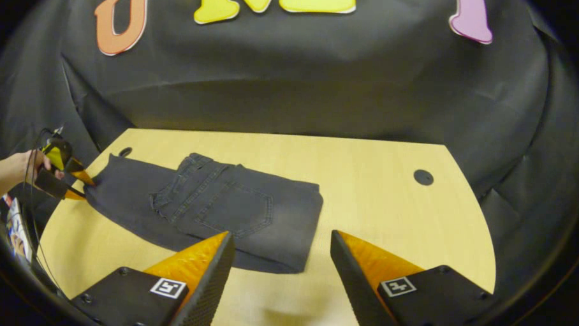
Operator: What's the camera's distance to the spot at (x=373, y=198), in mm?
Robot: Depth: 395 mm.
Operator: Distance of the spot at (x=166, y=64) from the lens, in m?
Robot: Roughly 0.436 m from the viewpoint.
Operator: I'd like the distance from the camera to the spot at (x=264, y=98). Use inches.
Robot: Roughly 19.5 in.
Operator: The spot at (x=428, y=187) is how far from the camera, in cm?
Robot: Its depth is about 40.3 cm.
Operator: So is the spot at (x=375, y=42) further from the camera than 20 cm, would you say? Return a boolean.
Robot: True
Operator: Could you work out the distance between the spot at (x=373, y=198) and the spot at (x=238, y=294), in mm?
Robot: About 327 mm, straight-line.
